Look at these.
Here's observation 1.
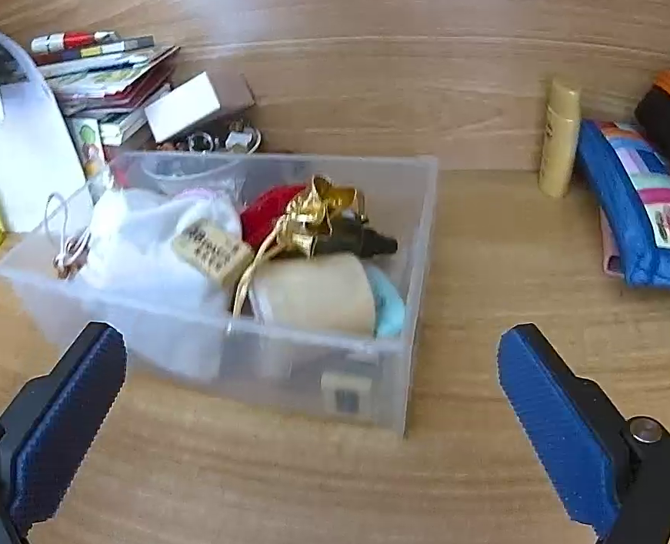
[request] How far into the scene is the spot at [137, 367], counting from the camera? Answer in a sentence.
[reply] It's about 27.6 cm away.
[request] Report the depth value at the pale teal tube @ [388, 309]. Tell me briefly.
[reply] Looks like 26.7 cm.
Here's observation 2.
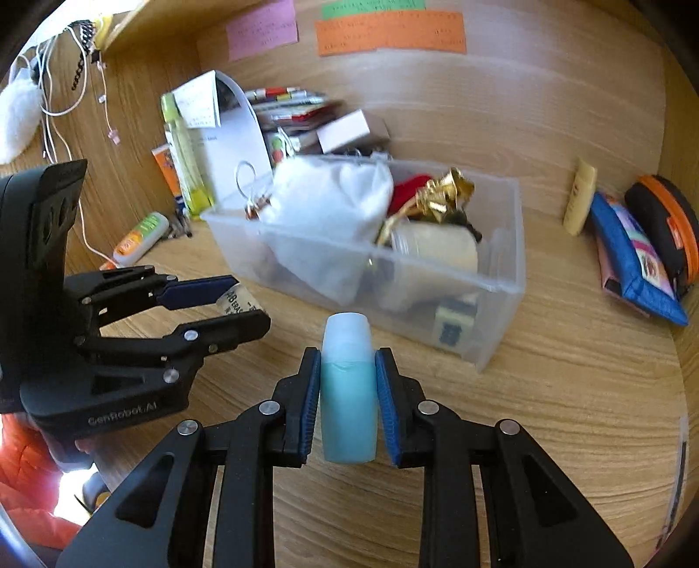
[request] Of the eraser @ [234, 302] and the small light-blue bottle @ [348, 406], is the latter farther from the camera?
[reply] No
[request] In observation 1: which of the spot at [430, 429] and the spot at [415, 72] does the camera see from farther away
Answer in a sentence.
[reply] The spot at [415, 72] is further.
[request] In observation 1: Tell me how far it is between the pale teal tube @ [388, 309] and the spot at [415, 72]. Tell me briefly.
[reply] Close to 23.2 cm.
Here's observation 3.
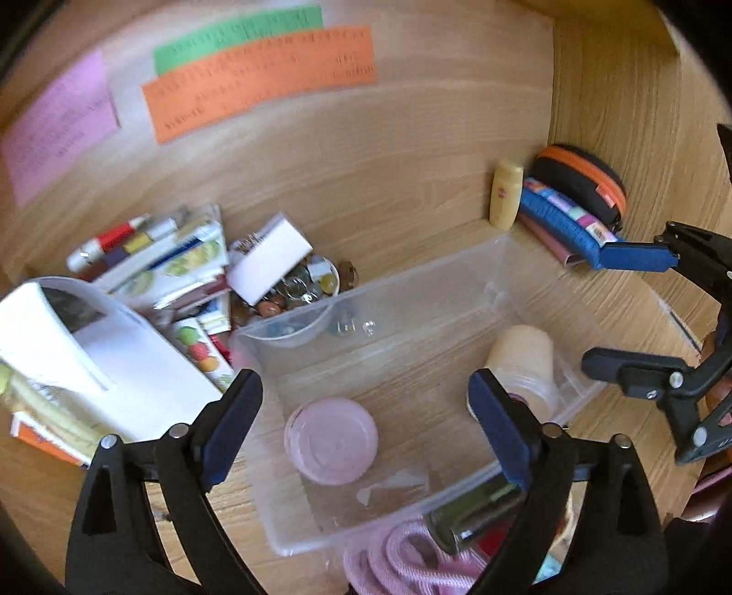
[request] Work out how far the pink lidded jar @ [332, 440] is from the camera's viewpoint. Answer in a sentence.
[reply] Its depth is about 15.6 cm.
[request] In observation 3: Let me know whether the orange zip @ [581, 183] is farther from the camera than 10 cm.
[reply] Yes
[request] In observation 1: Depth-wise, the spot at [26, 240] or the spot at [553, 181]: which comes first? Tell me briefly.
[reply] Closer: the spot at [26, 240]
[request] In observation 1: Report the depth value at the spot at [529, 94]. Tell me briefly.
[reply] Somewhere near 38.0 cm.
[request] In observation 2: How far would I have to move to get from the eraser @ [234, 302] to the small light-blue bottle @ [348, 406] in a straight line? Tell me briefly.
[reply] Around 10.2 cm, point to point.
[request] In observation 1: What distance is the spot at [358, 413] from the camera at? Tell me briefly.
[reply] Estimated at 23.8 cm.
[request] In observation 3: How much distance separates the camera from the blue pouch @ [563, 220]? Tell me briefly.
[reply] Maybe 28.6 cm.
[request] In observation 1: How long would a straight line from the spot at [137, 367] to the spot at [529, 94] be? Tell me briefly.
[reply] Around 38.5 cm, point to point.
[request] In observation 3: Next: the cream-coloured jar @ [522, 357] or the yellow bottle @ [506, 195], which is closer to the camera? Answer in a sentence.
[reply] That's the cream-coloured jar.
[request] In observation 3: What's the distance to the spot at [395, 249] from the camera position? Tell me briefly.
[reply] Approximately 36.1 cm.
